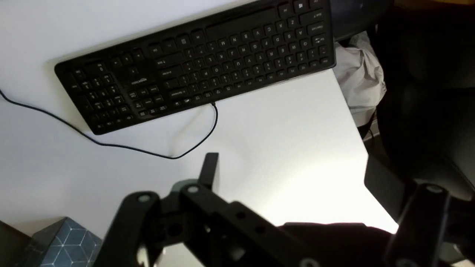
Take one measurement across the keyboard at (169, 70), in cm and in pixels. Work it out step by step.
Actual size ≈ 44.7 cm
Edge pixels: (71, 99), (330, 23)
Size in the image = √((330 − 71)² + (99 − 23)²) = 270 px
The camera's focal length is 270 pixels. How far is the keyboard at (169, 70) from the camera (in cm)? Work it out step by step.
Distance = focal length × actual size ÷ size in the image = 270 × 44.7 ÷ 270 = 44.7 cm
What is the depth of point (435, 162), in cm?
64.7
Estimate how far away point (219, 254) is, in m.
0.100
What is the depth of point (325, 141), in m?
0.584
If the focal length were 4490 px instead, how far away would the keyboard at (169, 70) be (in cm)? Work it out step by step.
Distance = focal length × actual size ÷ size in the image = 4490 × 44.7 ÷ 270 = 743.3 cm
